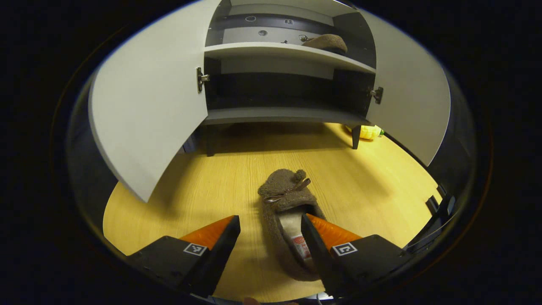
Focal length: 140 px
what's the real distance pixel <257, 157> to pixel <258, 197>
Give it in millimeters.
139
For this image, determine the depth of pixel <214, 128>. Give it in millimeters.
325
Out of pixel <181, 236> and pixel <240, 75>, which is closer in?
pixel <181, 236>
